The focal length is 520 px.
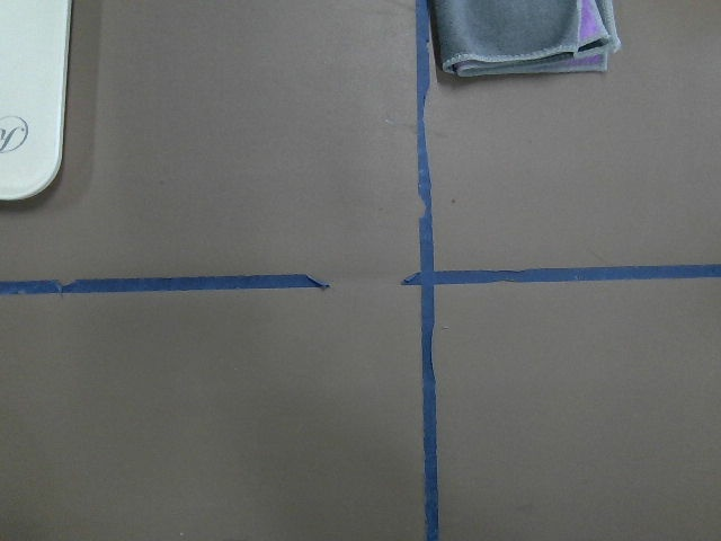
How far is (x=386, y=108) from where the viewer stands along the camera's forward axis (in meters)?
0.39

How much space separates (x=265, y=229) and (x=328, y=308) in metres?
0.07

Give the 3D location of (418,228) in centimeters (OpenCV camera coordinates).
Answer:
(4.2, -3.0, 39.1)

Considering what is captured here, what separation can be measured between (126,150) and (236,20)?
127mm

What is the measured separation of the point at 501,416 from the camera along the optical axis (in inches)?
15.27

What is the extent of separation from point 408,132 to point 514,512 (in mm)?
294

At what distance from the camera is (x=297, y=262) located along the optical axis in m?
0.39

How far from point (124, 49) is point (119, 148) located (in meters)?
0.07

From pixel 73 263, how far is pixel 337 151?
21.1 centimetres

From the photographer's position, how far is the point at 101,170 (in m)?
0.39

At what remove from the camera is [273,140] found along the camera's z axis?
39.0 cm

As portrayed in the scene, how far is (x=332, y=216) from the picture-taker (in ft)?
1.28

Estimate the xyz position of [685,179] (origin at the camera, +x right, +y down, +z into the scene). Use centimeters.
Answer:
(24.8, -6.8, 39.9)

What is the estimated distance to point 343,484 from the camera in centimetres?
38.3

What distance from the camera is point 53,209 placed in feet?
1.26

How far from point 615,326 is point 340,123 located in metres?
0.26

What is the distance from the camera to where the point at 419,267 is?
390 millimetres

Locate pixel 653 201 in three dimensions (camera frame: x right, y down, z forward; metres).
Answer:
(0.223, -0.052, 0.397)
